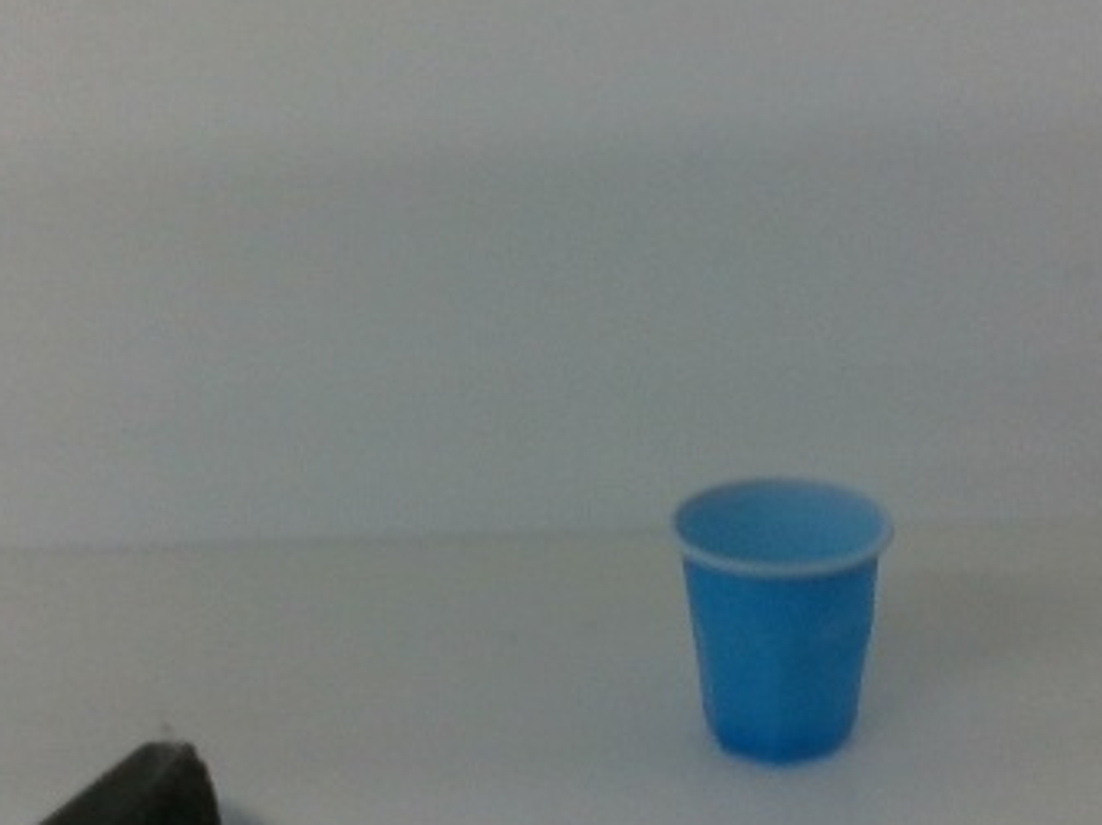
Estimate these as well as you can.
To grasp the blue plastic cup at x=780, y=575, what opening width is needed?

56 mm

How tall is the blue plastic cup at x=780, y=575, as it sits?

81 mm

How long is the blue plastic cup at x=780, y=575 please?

93 mm

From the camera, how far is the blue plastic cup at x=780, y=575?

441 mm

